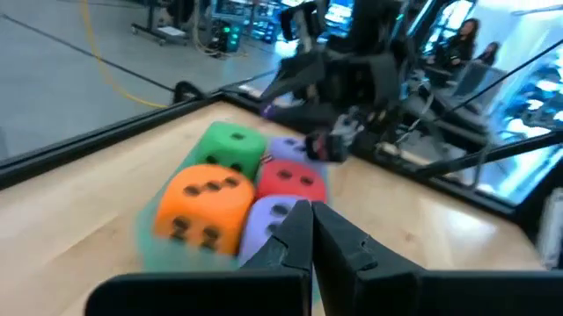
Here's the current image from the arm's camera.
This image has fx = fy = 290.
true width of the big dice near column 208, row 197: 7.7 cm
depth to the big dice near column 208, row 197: 26.5 cm
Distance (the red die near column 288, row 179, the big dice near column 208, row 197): 10.4 cm
